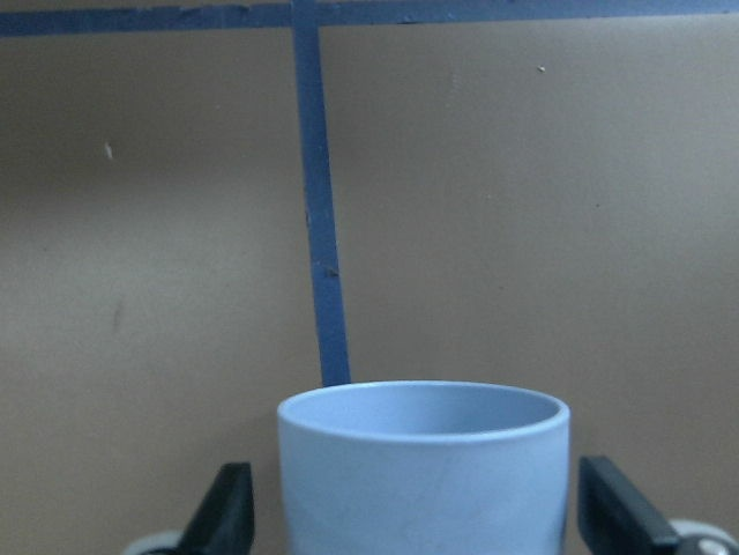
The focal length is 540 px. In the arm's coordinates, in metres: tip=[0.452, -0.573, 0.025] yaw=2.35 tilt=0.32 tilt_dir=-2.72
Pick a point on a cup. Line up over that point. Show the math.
Cup: pixel (424, 461)
Going straight down, the gripper lands at: (411, 472)
Error right in the image ≈ -0.001 m
Error up in the image ≈ 0.006 m
Image right, in the arm's axes = (cos(yaw), sin(yaw)) = (cos(2.35), sin(2.35)) = (-0.703, 0.711)
Image up, in the arm's axes = (-sin(yaw), cos(yaw)) = (-0.711, -0.703)
Move = error right × image right + error up × image up = -0.001 × (-0.703, 0.711) + 0.006 × (-0.711, -0.703) = (-0.004, -0.005) m
New position = tip + move = (0.452, -0.573) + (-0.004, -0.005) = (0.448, -0.578) m
Distance to move = √((-0.004)² + (-0.005)²) = 0.006 m
Lined up before the move (within 0.02 m)? 0.006 < 0.02, so yes
